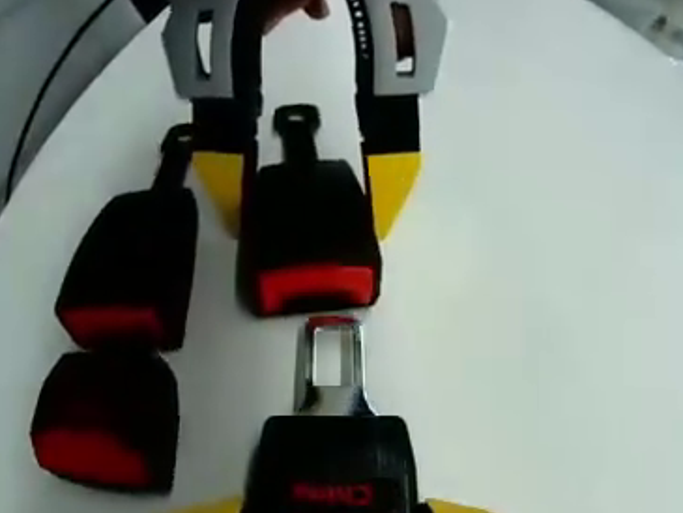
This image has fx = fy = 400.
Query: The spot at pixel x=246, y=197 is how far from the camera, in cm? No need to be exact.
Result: Roughly 17 centimeters
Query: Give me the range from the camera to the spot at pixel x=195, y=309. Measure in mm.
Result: Roughly 163 millimeters
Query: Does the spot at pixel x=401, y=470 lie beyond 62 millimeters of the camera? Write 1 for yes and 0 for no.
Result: 1
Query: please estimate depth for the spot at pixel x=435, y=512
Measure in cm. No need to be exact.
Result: Roughly 9 centimeters
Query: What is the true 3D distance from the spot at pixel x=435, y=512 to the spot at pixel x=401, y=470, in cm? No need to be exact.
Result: Roughly 2 centimeters
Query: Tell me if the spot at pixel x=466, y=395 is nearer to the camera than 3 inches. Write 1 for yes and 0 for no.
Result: 0
